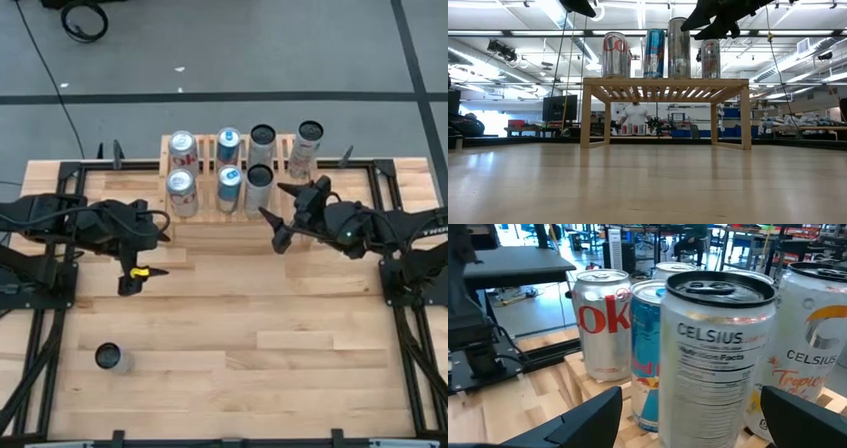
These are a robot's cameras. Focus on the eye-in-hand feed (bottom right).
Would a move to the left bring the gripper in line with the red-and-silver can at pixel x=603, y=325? Yes.
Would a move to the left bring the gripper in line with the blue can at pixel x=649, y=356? Yes.
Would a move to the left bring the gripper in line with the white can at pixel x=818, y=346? No.
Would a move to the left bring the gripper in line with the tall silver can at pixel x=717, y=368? No.
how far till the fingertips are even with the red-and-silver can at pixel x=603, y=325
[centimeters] 14.5 cm along the approach axis.
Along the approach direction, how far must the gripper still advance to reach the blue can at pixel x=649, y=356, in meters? Close to 0.073 m.
